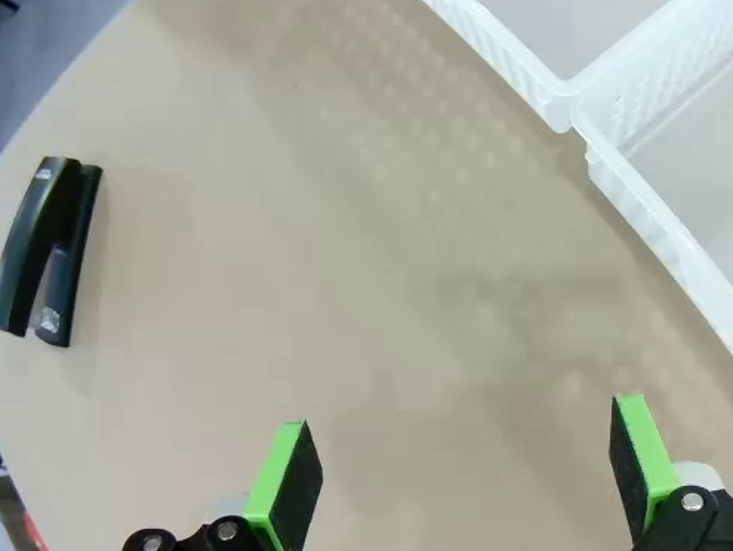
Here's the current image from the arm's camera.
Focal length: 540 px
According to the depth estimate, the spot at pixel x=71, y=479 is 31 cm from the camera.
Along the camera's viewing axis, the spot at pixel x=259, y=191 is 28 cm out.
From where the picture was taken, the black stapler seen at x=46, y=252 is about 29 cm away.
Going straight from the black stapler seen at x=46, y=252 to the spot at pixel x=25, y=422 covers 14 cm.
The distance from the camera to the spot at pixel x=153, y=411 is 29 cm.
